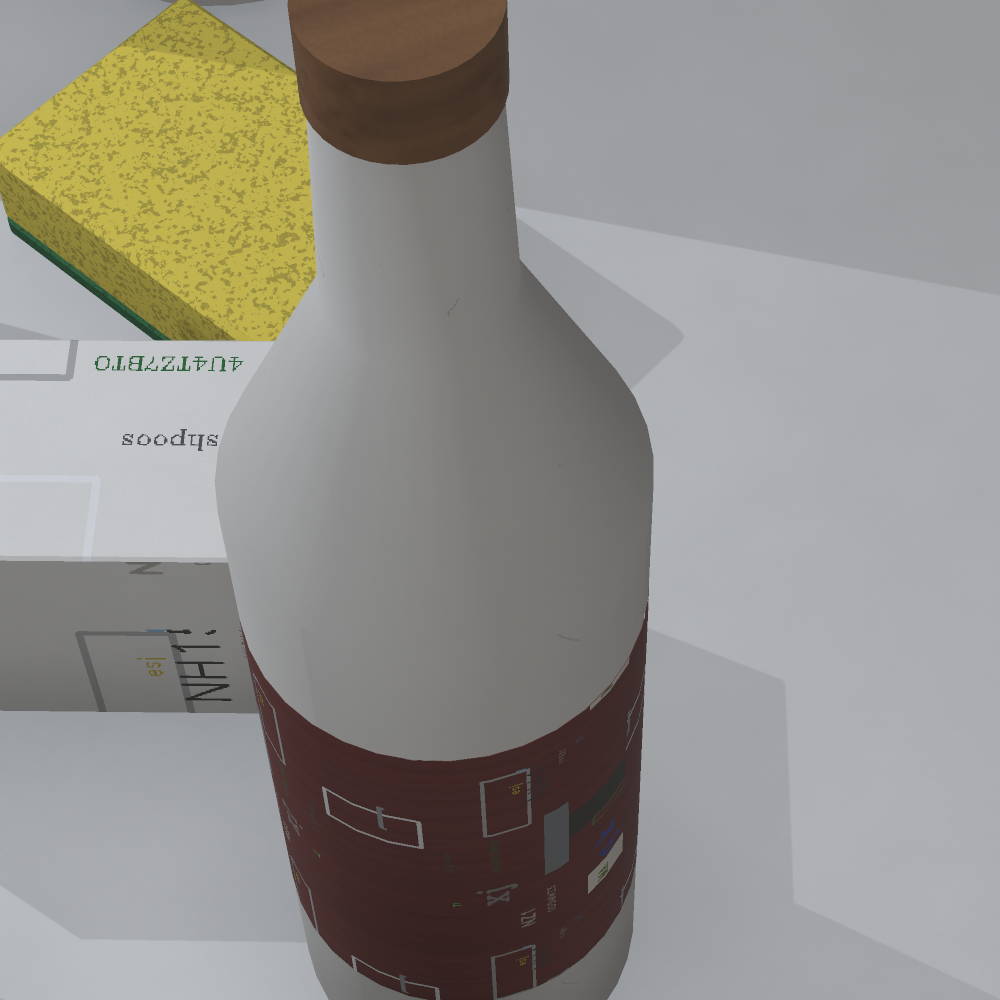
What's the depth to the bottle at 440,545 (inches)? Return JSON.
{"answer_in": 16.6}
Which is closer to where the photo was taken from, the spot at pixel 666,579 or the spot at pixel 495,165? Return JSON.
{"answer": "spot at pixel 495,165"}
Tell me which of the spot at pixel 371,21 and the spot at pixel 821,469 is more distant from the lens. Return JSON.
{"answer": "spot at pixel 821,469"}
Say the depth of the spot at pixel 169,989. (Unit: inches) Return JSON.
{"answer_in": 23.7}
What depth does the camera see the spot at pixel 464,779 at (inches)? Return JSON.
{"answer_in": 18.6}
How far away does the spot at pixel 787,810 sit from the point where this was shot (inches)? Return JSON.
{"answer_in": 24.6}
